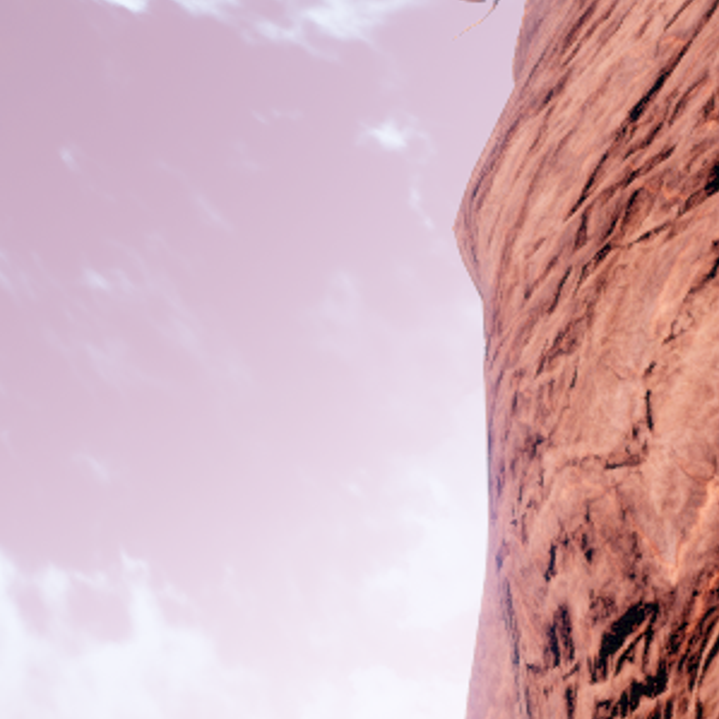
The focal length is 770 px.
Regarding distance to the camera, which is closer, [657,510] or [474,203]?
[657,510]

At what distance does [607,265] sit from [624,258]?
224 mm

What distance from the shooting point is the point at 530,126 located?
9.54 m

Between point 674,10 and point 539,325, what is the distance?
8.41 ft

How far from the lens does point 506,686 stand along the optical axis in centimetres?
1884

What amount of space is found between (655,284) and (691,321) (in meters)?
0.53

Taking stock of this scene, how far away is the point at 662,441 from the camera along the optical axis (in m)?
4.52

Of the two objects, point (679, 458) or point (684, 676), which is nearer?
point (684, 676)

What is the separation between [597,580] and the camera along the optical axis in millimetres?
4819

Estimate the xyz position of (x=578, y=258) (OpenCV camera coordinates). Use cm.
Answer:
(165, -69, 643)

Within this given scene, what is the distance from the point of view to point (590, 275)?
20.0ft

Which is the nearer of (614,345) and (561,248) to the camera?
(614,345)

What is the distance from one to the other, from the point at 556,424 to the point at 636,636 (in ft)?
5.87

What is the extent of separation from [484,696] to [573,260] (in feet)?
54.1

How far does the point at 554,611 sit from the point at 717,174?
2894mm

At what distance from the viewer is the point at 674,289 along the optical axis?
15.7 ft

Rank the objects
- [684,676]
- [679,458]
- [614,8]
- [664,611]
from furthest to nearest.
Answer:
[614,8], [679,458], [664,611], [684,676]

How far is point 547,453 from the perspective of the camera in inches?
227

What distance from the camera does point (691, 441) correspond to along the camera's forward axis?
14.1ft

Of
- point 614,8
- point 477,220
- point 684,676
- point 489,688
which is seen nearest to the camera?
point 684,676

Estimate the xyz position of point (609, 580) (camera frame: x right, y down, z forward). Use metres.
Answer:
(1.50, 1.38, 4.69)

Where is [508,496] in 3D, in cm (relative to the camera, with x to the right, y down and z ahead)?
(122, 119, 643)

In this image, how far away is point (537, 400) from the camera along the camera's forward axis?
6169mm
